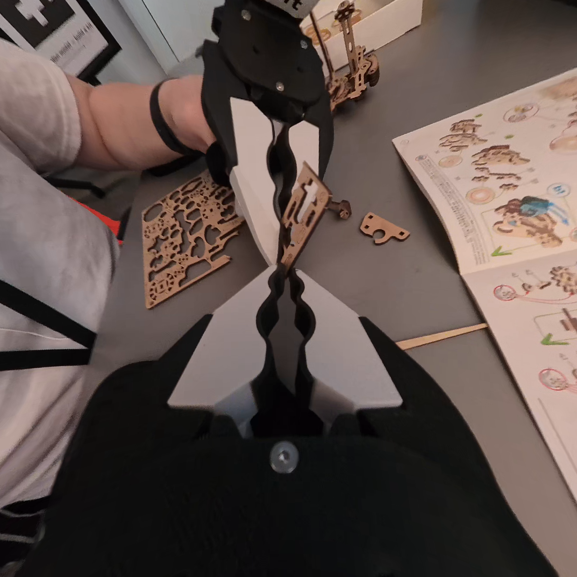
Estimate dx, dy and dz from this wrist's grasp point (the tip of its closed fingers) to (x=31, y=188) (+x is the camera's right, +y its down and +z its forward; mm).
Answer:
(-260, -88, 93)

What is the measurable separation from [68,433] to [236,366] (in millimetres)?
283

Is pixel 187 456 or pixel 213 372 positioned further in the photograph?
pixel 213 372

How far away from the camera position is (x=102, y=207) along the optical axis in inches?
81.28

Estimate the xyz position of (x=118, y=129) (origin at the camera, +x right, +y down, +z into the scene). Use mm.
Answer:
(-201, -188, 286)

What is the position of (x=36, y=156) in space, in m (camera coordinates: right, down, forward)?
(-0.294, -0.154, 0.282)

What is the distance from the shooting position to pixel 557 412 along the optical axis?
0.113 meters

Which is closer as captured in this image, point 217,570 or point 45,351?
point 217,570

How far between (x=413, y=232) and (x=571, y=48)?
0.212 m

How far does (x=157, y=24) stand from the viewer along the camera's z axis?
76.23 inches

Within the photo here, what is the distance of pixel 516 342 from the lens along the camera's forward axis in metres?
0.129

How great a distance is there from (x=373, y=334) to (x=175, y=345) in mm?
69

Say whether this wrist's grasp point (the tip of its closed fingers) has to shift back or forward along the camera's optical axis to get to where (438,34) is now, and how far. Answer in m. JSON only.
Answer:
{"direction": "forward", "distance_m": 0.120}

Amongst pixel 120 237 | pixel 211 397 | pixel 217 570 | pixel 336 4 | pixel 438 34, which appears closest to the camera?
pixel 217 570

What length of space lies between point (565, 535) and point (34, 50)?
1.061 meters

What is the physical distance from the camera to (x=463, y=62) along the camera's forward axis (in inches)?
9.40

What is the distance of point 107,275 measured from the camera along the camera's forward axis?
292 mm

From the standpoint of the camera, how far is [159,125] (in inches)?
9.50

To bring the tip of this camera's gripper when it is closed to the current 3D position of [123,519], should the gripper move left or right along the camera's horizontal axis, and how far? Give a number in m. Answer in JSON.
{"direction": "left", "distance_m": 0.027}

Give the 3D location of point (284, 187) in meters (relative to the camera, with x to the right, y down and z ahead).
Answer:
(-0.003, -0.070, 0.168)

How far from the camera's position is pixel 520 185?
15.2 centimetres

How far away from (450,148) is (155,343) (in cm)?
29.8

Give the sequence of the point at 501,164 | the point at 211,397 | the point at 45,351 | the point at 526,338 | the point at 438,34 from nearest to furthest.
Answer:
the point at 211,397 → the point at 526,338 → the point at 501,164 → the point at 45,351 → the point at 438,34

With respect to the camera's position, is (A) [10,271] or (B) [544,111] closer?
(B) [544,111]

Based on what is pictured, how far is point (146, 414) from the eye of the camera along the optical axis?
62 mm

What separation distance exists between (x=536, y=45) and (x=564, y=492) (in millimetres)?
339

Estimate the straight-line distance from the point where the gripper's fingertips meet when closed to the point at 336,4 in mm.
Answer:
509
